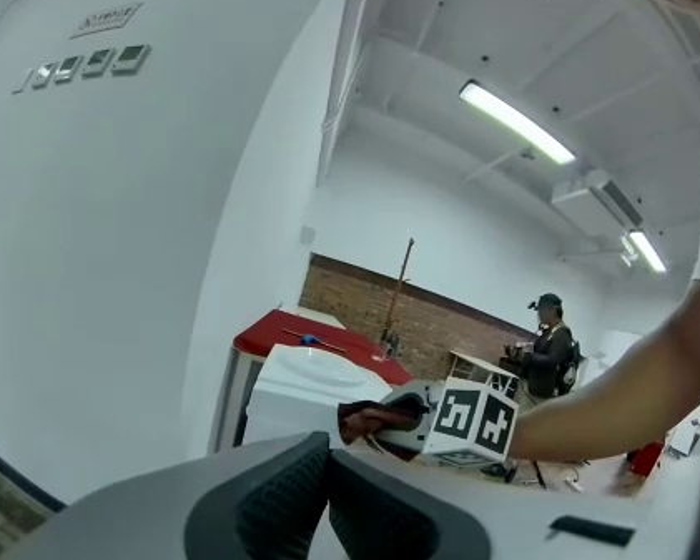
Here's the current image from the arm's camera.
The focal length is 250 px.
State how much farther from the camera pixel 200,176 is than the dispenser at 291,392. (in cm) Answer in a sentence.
Seen from the camera, pixel 200,176 lies further off than the dispenser at 291,392 by about 10 centimeters.
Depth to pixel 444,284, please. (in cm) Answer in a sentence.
From the lens, pixel 444,284 is about 324 centimeters away.
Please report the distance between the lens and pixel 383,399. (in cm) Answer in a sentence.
Pixel 383,399 has a depth from the camera of 36 centimeters.
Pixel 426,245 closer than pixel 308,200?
No.
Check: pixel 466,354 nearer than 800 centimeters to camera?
Yes.
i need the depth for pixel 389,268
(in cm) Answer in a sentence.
The depth of pixel 389,268 is 312 centimeters.
